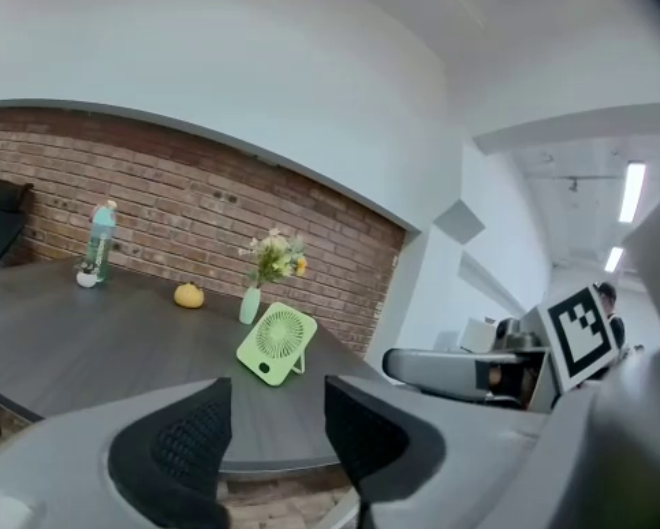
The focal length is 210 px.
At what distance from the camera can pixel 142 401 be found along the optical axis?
52 millimetres

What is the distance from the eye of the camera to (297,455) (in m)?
0.218

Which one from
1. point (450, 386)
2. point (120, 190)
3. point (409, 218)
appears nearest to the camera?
point (450, 386)

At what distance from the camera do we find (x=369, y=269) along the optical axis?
1.283 meters

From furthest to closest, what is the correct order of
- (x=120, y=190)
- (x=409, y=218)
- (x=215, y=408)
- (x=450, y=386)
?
(x=409, y=218)
(x=120, y=190)
(x=450, y=386)
(x=215, y=408)

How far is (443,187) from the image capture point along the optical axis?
47.21 inches

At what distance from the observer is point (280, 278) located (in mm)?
669

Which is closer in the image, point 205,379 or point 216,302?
point 205,379

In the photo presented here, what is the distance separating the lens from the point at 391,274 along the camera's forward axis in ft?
4.519

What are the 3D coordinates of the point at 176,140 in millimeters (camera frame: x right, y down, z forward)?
(-664, -590, 703)

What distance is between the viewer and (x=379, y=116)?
1.059 meters

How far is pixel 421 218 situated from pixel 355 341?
872 mm

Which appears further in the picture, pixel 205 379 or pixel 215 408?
pixel 205 379

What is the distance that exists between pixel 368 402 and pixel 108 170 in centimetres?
120.2

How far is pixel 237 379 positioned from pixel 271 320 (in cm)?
15.4

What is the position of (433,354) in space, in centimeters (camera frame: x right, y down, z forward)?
(7.7, 6.3, 13.9)

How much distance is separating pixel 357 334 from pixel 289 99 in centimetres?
135.3

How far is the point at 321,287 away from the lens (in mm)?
1136

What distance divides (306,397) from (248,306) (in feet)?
1.220

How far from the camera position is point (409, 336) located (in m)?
1.238

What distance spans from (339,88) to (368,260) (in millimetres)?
976

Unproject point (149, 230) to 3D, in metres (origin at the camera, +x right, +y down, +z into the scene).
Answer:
(-0.779, -0.166, 0.691)

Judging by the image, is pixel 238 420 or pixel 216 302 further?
pixel 216 302
